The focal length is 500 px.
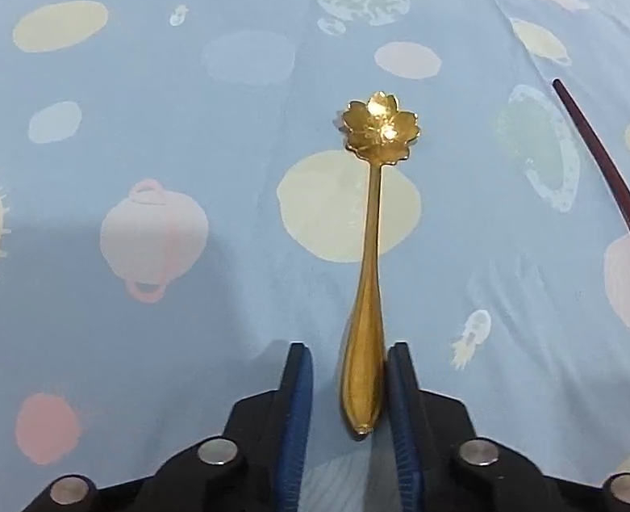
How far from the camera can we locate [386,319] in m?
0.138

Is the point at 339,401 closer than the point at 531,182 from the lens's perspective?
Yes

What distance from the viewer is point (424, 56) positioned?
21.1cm

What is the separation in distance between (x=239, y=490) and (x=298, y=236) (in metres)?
0.088

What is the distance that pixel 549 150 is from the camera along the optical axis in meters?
0.183

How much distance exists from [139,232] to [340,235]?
63 millimetres

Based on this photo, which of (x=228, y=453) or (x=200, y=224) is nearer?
(x=228, y=453)

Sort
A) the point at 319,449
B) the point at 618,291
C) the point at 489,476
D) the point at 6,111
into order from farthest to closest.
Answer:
the point at 6,111, the point at 618,291, the point at 319,449, the point at 489,476

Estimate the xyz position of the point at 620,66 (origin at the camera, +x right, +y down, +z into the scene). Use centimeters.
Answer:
(17.5, -10.8, 23.1)

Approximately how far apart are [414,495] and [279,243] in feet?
0.297

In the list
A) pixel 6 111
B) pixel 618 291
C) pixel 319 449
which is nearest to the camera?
pixel 319 449

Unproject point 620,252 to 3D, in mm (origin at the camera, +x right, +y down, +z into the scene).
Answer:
(112, 0, 158)

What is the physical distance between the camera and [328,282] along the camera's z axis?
0.143m

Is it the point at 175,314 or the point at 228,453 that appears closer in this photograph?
the point at 228,453

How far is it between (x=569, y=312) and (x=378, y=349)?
0.214 feet

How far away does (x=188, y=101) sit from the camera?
0.596ft

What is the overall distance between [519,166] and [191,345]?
135 millimetres

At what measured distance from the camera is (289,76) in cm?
19.5

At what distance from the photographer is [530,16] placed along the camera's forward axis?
249 millimetres

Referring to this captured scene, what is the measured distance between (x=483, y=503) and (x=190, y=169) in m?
0.135

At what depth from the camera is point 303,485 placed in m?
0.111

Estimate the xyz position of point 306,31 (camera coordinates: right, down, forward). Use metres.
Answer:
(-0.005, -0.103, 0.213)

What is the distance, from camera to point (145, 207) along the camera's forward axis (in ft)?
0.500
